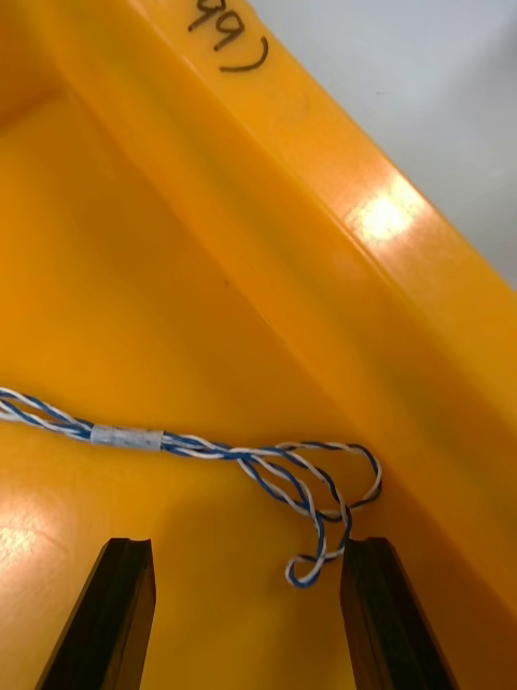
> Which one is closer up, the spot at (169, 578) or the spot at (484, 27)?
spot at (169, 578)
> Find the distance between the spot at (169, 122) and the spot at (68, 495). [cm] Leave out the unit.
10.0
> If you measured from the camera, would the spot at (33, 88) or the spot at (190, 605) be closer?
spot at (190, 605)
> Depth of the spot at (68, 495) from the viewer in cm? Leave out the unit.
11.8
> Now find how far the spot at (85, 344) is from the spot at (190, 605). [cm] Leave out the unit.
7.9
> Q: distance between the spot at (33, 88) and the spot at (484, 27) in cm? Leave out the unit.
16.8
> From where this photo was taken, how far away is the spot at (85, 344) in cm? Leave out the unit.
12.7
